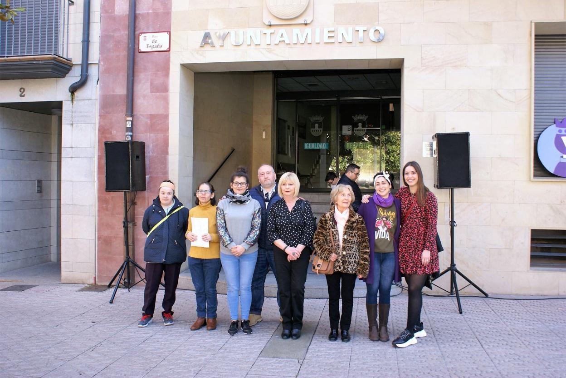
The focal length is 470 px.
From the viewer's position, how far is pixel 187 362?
436 centimetres

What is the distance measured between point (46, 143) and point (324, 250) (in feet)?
24.3

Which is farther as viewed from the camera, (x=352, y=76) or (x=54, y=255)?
(x=352, y=76)

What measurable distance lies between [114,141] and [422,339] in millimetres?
5332

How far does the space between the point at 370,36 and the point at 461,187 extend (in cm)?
257

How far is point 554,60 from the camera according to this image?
7.10m

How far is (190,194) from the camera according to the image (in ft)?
25.8

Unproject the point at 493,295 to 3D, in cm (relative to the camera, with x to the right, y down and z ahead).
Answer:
(301, 152, 669)

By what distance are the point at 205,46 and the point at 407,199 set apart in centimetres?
429

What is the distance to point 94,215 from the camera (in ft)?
25.2

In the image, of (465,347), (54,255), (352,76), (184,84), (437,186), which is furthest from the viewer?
(352,76)

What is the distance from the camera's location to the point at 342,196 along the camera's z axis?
15.6ft

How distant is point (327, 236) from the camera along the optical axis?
4.76m

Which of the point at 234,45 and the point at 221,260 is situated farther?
the point at 234,45

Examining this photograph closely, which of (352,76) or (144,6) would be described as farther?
(352,76)

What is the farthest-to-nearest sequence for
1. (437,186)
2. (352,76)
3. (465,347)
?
(352,76), (437,186), (465,347)

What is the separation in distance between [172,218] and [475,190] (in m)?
4.29

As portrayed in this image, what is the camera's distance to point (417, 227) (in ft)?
15.3

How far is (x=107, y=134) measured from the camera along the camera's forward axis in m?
7.60

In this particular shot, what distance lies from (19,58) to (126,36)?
70.1 inches

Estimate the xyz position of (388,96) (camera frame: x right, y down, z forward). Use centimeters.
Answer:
(269, -234, 1189)

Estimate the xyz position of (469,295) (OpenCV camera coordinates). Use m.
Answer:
(2.67, 1.53, 6.68)

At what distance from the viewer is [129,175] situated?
697 cm
